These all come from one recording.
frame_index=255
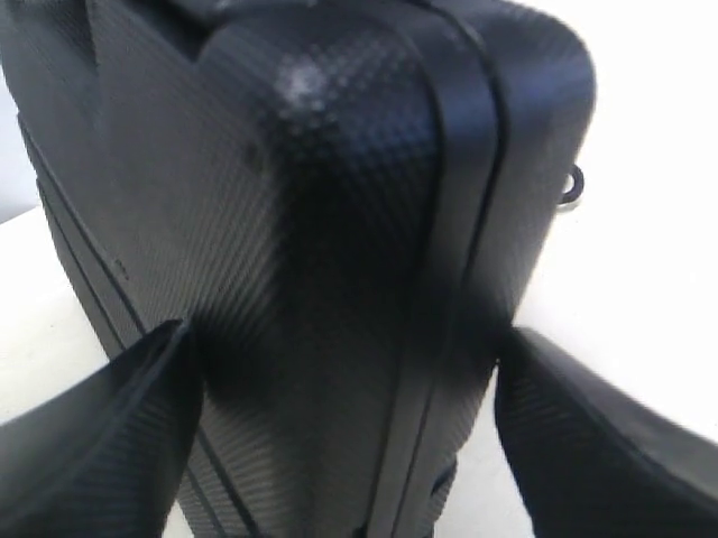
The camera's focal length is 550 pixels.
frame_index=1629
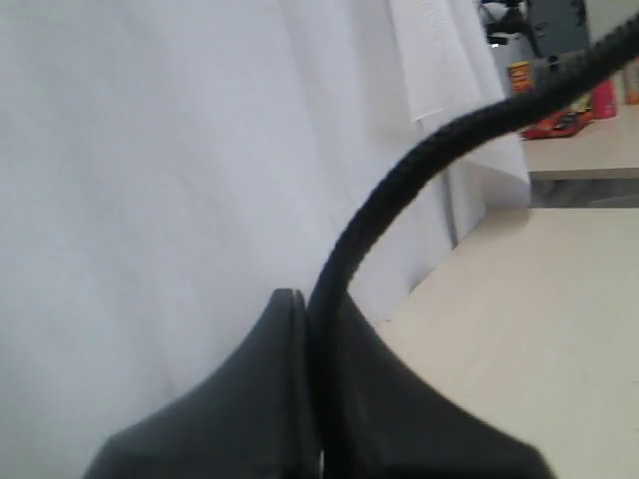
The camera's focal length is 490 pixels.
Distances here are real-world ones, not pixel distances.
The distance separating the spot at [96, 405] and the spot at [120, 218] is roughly 5.9 inches.
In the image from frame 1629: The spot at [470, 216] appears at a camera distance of 36.2 inches.
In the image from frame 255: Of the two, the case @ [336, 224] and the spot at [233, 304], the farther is the spot at [233, 304].
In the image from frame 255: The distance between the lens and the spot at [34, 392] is 11.8 inches.
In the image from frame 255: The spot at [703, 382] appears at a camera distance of 10.1 inches.
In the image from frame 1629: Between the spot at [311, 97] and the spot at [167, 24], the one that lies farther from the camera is the spot at [311, 97].
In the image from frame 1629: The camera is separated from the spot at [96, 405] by 15.4 inches.
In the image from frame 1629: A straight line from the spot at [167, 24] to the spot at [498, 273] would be 22.0 inches long.
